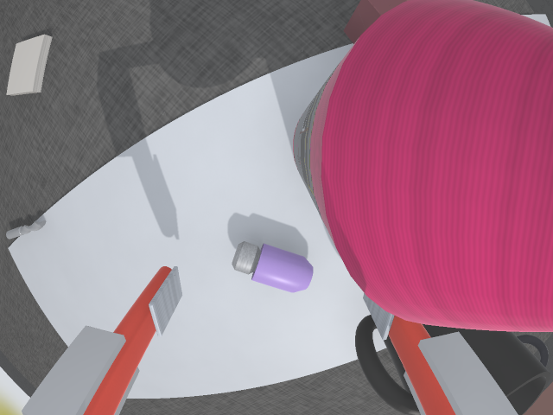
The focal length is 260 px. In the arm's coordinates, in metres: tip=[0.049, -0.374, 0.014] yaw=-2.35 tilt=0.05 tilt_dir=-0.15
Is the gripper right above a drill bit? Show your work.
Drill bit: at (24, 229)
Where the gripper would land: (273, 282)
Gap right in the image ≈ -0.233 m
Gap up in the image ≈ 0.012 m
Image right, in the arm's axes = (cos(yaw), sin(yaw)) = (cos(-2.35), sin(-2.35)) = (-0.703, -0.711)
Image up, in the arm's axes = (-sin(yaw), cos(yaw)) = (0.711, -0.703)
Move = gap right × image right + gap up × image up = -0.233 × (-0.703, -0.711) + 0.012 × (0.711, -0.703) = (0.172, 0.157) m
New position = tip + move = (0.049, -0.374) + (0.172, 0.157) = (0.221, -0.217) m
Length of the move = √(0.172² + 0.157²) = 0.233 m
Lined up (within 0.02 m)? 0.233 ≥ 0.02, so no
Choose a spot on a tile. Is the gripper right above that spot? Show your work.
Tile: at (28, 66)
Where the gripper would land: (273, 282)
Gap right in the image ≈ -0.208 m
Gap up in the image ≈ 0.156 m
Image right, in the arm's axes = (cos(yaw), sin(yaw)) = (cos(-2.35), sin(-2.35)) = (-0.703, -0.711)
Image up, in the arm's axes = (-sin(yaw), cos(yaw)) = (0.711, -0.703)
Move = gap right × image right + gap up × image up = -0.208 × (-0.703, -0.711) + 0.156 × (0.711, -0.703) = (0.257, 0.038) m
New position = tip + move = (0.049, -0.374) + (0.257, 0.038) = (0.306, -0.336) m
Length of the move = √(0.257² + 0.038²) = 0.260 m
Lined up (within 0.02 m)? 0.260 ≥ 0.02, so no
